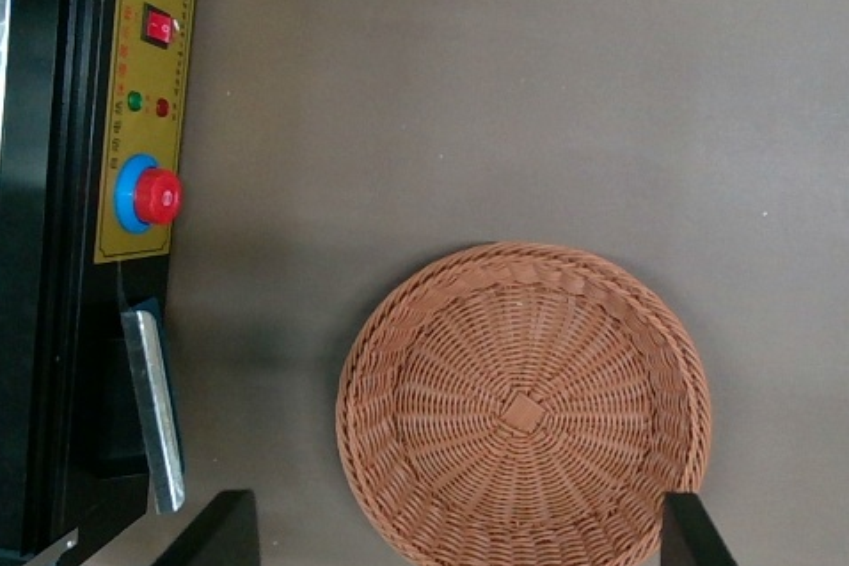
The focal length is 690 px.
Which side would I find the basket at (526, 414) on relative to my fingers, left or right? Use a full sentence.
Horizontally, the basket at (526, 414) is offset from the gripper to the right.
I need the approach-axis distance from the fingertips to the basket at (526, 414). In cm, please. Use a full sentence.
Looking down the gripper's axis, the fingertips are behind the basket at (526, 414) by 39.6cm.
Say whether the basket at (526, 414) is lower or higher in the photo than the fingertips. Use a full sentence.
In the photo, the basket at (526, 414) appears higher than the fingertips.
